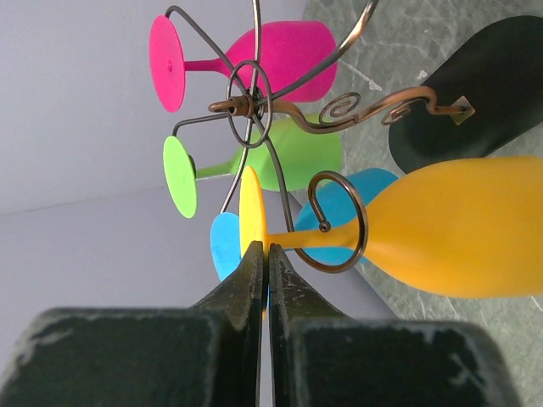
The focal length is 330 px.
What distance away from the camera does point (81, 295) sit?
0.471m

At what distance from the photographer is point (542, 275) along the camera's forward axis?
16.4 cm

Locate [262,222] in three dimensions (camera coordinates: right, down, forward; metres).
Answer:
(-0.003, 0.007, 0.142)

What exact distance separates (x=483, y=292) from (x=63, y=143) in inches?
22.67

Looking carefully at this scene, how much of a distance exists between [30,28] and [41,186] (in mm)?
246

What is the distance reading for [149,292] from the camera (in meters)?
0.501

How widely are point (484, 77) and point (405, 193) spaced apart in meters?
0.289

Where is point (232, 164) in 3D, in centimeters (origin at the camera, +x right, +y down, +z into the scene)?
(-3.7, -4.0, 32.3)

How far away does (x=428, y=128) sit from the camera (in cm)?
42.9

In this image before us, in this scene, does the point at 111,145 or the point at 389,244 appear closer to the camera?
the point at 389,244

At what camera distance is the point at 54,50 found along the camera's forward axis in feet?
1.421

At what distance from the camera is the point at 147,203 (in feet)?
2.091

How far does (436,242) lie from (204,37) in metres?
0.209

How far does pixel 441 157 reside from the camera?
423 mm

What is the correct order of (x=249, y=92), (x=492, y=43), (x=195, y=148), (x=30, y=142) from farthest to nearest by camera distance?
(x=195, y=148)
(x=30, y=142)
(x=492, y=43)
(x=249, y=92)

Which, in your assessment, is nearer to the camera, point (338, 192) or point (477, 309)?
point (338, 192)

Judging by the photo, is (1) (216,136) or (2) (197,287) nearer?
(2) (197,287)

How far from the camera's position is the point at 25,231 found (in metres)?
0.525

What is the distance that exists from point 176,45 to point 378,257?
21.4 cm

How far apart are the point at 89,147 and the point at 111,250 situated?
6.87 inches

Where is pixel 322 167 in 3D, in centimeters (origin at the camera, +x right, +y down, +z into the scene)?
(5.5, -4.1, 35.3)

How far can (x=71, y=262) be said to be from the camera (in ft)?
1.657

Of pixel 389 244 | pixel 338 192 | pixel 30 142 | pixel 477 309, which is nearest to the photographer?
pixel 389 244
